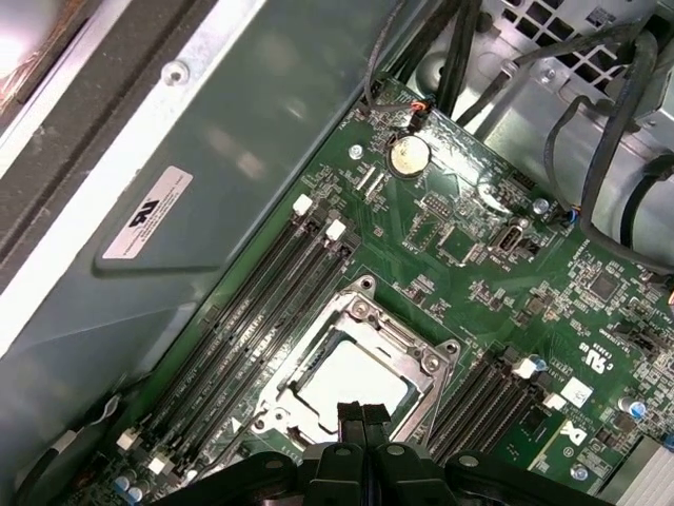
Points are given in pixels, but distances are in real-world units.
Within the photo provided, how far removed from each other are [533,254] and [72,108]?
20.5cm

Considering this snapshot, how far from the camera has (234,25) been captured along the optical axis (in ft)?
0.24

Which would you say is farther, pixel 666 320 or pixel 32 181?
pixel 666 320

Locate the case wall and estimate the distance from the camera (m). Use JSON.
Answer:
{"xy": [212, 158], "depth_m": 0.124}

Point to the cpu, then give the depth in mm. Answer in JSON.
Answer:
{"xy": [347, 377], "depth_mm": 211}

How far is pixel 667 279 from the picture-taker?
8.12 inches

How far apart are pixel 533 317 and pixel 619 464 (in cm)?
8.8

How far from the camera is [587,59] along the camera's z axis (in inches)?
8.23

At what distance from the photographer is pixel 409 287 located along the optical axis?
0.719 feet

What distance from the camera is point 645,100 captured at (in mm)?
143

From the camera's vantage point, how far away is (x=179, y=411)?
0.722ft

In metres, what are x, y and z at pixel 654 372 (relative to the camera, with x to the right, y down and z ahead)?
(0.166, 0.060, 0.216)

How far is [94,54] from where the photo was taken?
2.80 inches

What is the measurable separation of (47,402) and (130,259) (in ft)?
0.21

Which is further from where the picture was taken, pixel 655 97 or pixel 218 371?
pixel 218 371

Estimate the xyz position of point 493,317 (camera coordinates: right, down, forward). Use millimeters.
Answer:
(82, 31, 218)

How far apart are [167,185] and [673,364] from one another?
0.26 m

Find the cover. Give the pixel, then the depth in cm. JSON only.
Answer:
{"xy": [358, 313], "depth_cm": 21.3}

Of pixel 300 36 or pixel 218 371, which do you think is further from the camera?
pixel 218 371

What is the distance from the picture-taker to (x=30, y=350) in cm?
10.5
